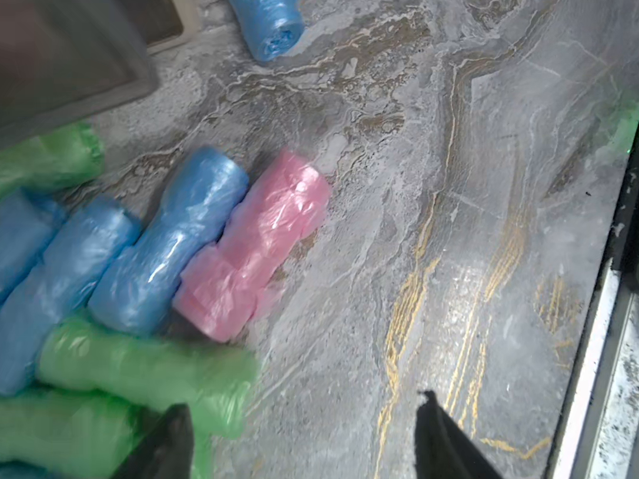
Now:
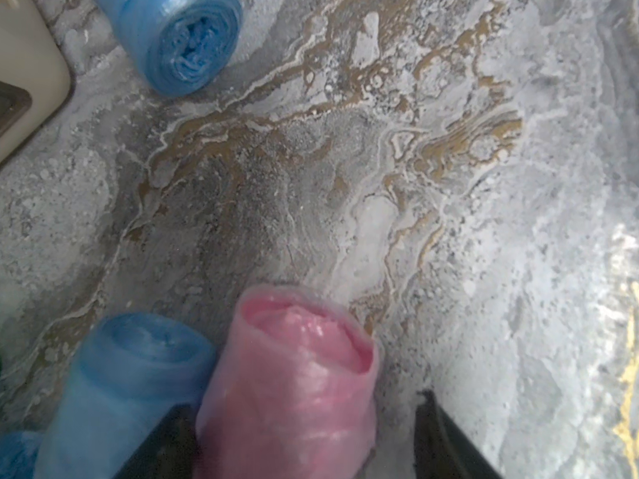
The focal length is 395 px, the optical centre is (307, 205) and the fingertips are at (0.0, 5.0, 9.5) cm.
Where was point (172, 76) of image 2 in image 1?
[262, 49]
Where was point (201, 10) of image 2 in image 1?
[290, 27]
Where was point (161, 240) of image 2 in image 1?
[226, 127]
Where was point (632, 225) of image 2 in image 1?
[434, 171]
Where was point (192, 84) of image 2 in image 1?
[266, 57]
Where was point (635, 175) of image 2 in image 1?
[439, 152]
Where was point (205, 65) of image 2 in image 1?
[276, 51]
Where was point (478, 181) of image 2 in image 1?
[382, 140]
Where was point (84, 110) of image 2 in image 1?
[195, 50]
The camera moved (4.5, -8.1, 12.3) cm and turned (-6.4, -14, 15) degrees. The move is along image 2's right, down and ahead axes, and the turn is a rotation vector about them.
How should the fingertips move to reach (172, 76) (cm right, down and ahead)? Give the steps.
In image 1: (262, 49)
Lens distortion: small
With the camera's turn undone = (262, 49) rotated by (6.4, 14, -15) degrees = (312, 3)
Disparity in x = 312 − 172 = 140 px
Pixels from centre = 312 − 307 = 5 px
Depth = (focal length × move right − pixels from centre × move ahead) ÷ disparity = (395 × 4.5 − 5 × 12.3) ÷ 140 = (1777.5 − 61.5) ÷ 140 = 1716 ÷ 140 = 12.3 cm
Right of the camera ≈ -4.2 cm
Down from the camera ≈ -3.8 cm
From the fingertips = (right, down, depth) − fingertips = (-4.2, -3.8, 12.3) − (0.0, 5.0, 9.5) = (-4.2, -8.8, 2.8) cm
Would the fingertips close on that exact spot? no
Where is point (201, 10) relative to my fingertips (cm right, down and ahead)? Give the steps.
In image 1: (290, 27)
Lens distortion: small
With the camera's turn undone = (290, 27) rotated by (6.4, 14, -15) degrees = (333, -31)
Disparity in x = 333 − 201 = 132 px
Pixels from centre = 333 − 307 = 26 px
Depth = (focal length × move right − pixels from centre × move ahead) ÷ disparity = (395 × 4.5 − 26 × 12.3) ÷ 132 = (1777.5 − 319.8) ÷ 132 = 1457.7 ÷ 132 = 11.0 cm
Right of the camera ≈ -3.0 cm
Down from the camera ≈ -5.1 cm
From the fingertips = (right, down, depth) − fingertips = (-3.0, -5.1, 11.0) − (0.0, 5.0, 9.5) = (-3.0, -10.1, 1.5) cm
Would the fingertips close on that exact spot? no
